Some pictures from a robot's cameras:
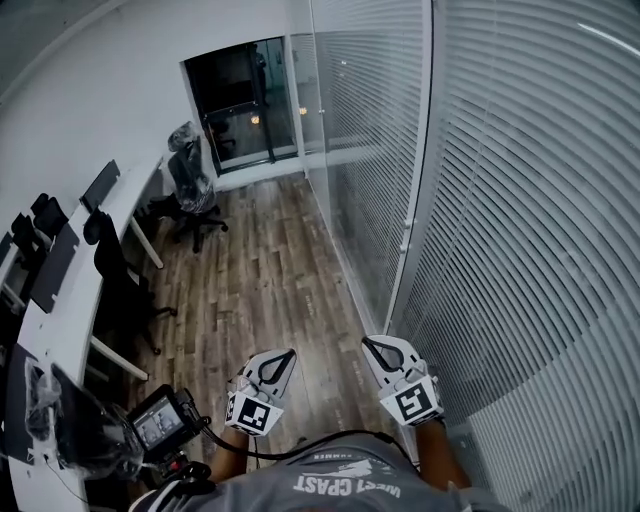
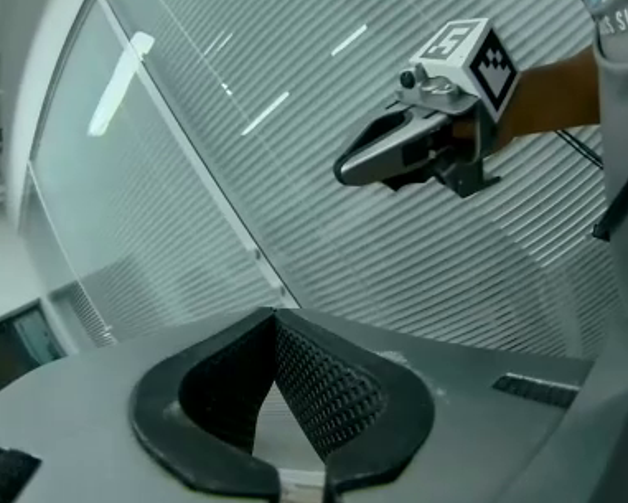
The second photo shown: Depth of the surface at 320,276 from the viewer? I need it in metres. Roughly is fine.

0.64m

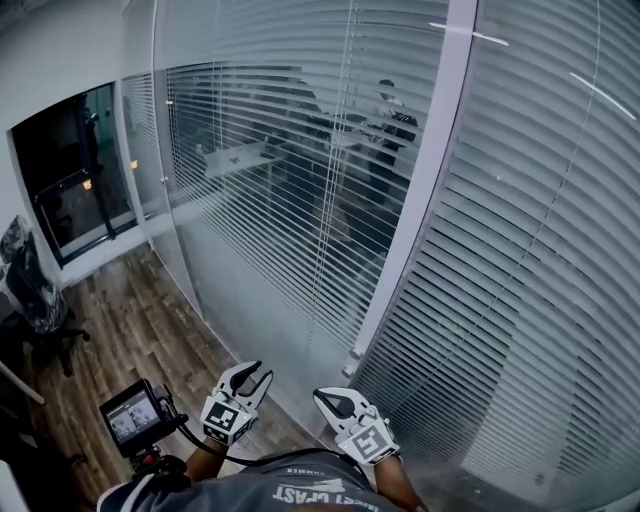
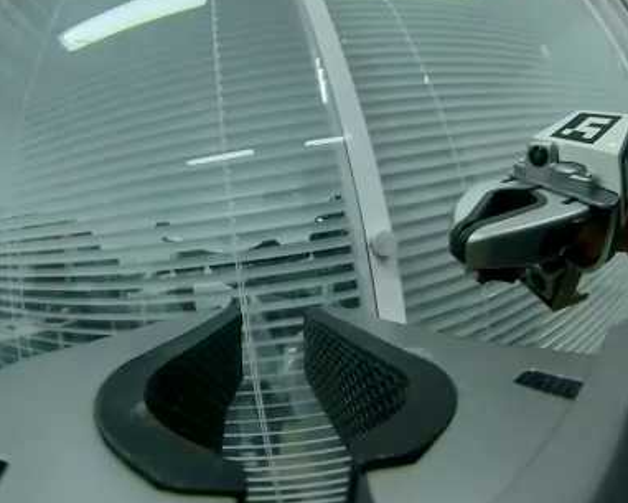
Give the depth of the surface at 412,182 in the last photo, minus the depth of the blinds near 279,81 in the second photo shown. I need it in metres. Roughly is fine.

-0.14m

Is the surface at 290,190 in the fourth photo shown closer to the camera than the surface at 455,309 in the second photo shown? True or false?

true

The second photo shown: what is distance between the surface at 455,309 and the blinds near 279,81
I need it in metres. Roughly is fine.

0.67m

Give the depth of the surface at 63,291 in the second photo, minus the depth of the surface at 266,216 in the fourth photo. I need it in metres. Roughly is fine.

1.00m

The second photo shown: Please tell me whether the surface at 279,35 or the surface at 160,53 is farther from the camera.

the surface at 160,53

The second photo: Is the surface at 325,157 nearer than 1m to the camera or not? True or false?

true

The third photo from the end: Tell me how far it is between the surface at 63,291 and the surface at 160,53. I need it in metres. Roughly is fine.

1.84m

